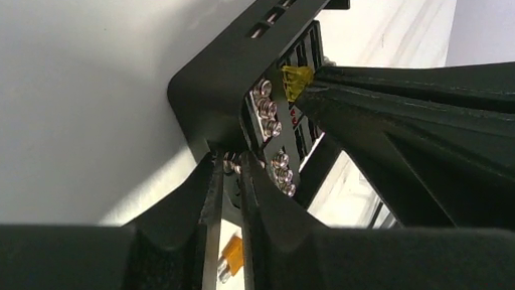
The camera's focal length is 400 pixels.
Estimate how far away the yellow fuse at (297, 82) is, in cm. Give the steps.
True size: about 1.2 cm
Opposite edges: (297, 66), (297, 98)
Size in the image = 98 - 66 = 32 px
Depth = focal length * true size / size in the image = 400 * 1.2 / 32 = 15.0 cm
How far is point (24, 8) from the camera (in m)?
0.097
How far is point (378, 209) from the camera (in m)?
0.440
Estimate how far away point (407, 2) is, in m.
0.376
